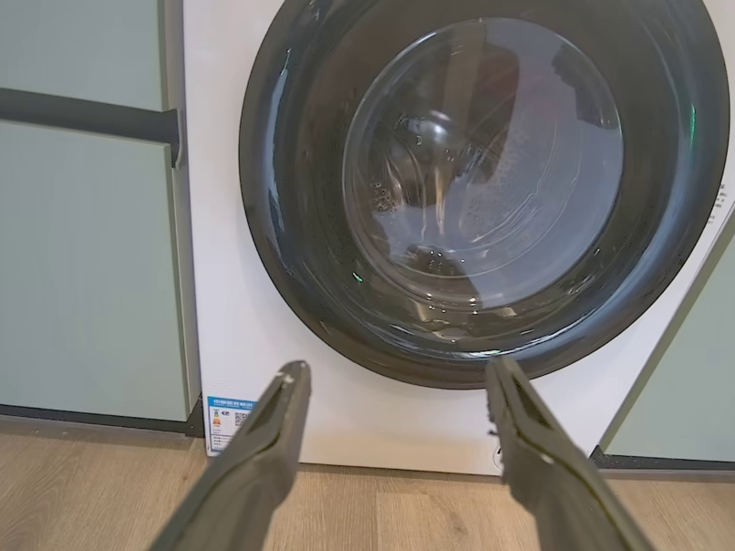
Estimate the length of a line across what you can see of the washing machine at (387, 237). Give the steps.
True span ≈ 61.0 cm
Endpoints: (192, 237), (714, 237)
Span in pixels = 714 - 192 = 522 px
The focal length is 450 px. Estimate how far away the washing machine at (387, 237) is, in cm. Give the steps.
Distance = focal length · true span / span in pixels = 450 · 61.0 / 522 = 52.6 cm
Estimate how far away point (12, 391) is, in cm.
59.0
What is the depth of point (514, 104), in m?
0.458
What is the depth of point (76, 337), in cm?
55.0
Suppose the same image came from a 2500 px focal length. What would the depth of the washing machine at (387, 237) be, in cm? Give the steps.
Distance = focal length · true span / span in pixels = 2500 · 61.0 / 522 = 292.1 cm
